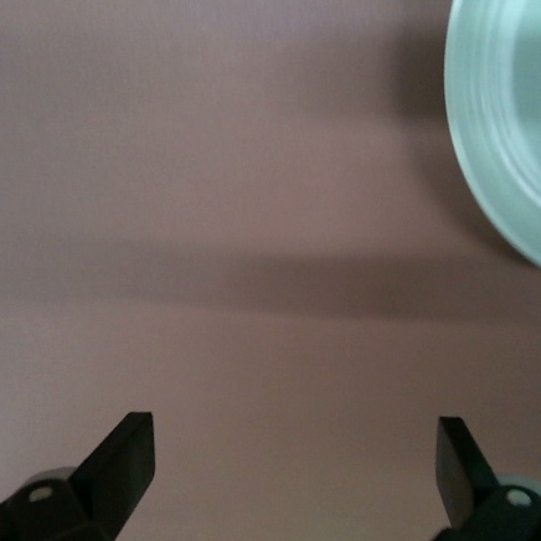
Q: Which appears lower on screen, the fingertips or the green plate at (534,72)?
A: the fingertips
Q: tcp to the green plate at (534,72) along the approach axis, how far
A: about 4.0 cm
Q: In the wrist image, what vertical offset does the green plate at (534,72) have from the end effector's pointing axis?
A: 13.4 cm up
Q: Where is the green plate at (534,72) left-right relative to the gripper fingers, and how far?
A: 9.4 cm to the right
